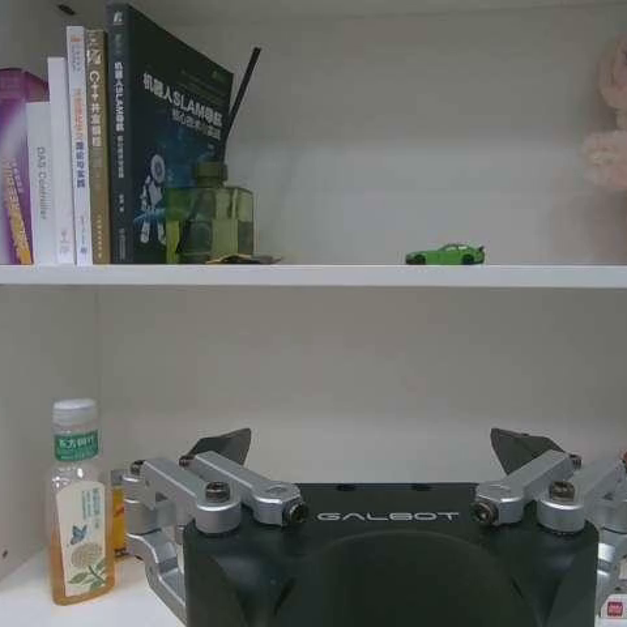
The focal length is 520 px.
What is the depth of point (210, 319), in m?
0.72
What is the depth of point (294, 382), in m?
0.71
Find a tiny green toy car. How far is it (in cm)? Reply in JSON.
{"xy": [455, 254], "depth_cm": 52.5}
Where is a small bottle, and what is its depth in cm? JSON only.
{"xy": [77, 483], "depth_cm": 51.6}
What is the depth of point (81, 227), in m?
0.53
